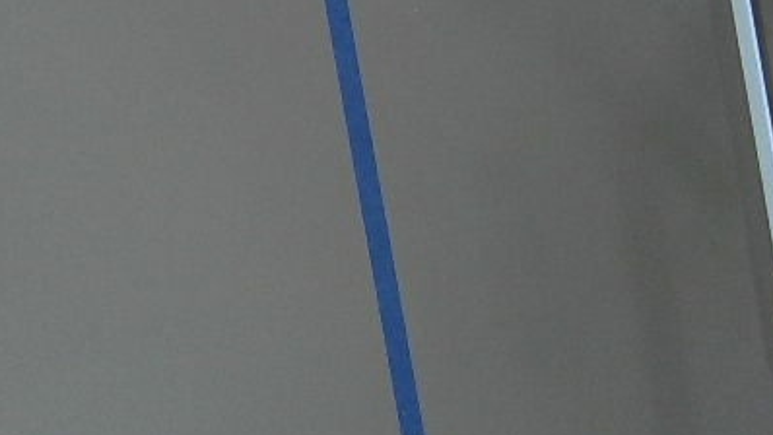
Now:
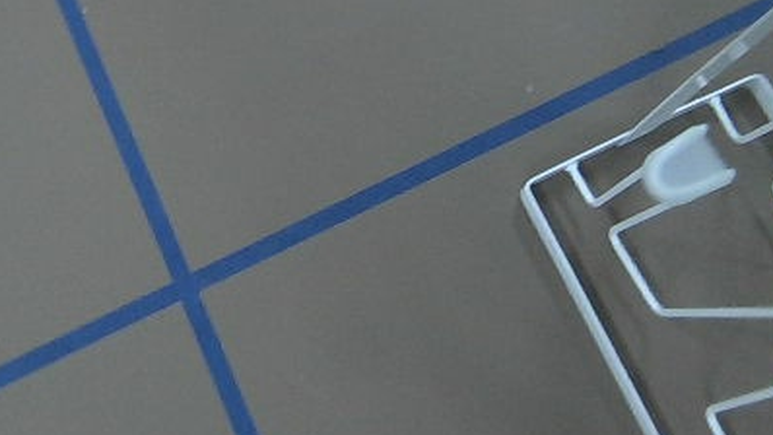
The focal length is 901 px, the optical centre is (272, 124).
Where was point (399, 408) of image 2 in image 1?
[508, 66]
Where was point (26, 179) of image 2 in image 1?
out of view
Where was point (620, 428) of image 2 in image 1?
[733, 145]
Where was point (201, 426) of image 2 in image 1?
[297, 30]
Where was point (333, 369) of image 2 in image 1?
[450, 10]
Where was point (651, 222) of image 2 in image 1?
out of view
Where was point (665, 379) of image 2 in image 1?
out of view
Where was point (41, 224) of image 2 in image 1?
out of view
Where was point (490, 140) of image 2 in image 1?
out of view
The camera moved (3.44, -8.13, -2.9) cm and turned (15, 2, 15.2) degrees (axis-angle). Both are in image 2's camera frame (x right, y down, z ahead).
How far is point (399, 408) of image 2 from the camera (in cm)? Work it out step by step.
Same point in image 1: (508, 66)
Lens distortion: small
With the camera's turn undone = (508, 66) rotated by (-15, -2, -15.2) degrees = (485, 244)
Parallax in y = 244 − 408 = -164 px
Pixels from centre = 244 − 124 = 120 px
Depth = (focal length × move down − pixels from centre × move ahead) ÷ parallax = (901 × (-8.13) − 120 × (-2.9)) ÷ (-164) = (-7325.13 − (-348)) ÷ (-164) = -6977.13 ÷ (-164) = 42.5 cm
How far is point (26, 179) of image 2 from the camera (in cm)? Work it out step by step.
Same point in image 1: out of view, so can't triangulate
Depth ≈ 47.4 cm
